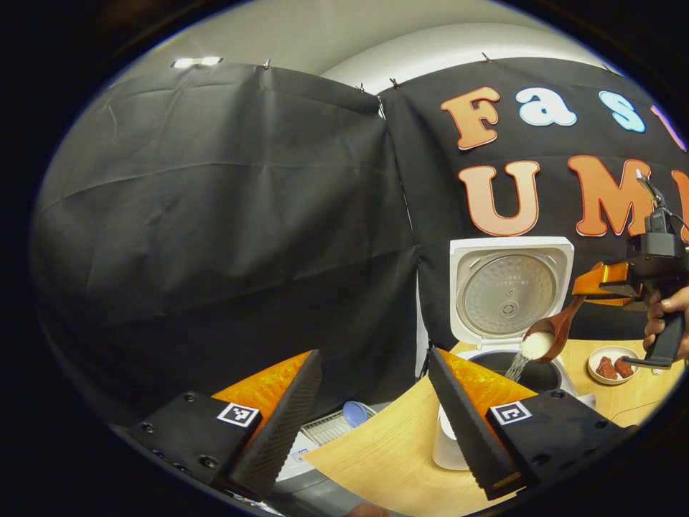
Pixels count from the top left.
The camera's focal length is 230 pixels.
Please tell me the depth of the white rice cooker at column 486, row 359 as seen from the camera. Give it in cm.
It's about 38.6 centimeters away.

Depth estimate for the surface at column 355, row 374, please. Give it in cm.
85.0 centimeters or so.

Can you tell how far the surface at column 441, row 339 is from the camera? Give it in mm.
About 1032 millimeters.

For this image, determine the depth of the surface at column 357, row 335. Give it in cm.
The camera is 83.6 centimeters from the surface at column 357, row 335.

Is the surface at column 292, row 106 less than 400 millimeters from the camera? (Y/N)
N.

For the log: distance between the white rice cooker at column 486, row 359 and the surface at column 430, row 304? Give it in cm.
My estimate is 65.9 centimeters.

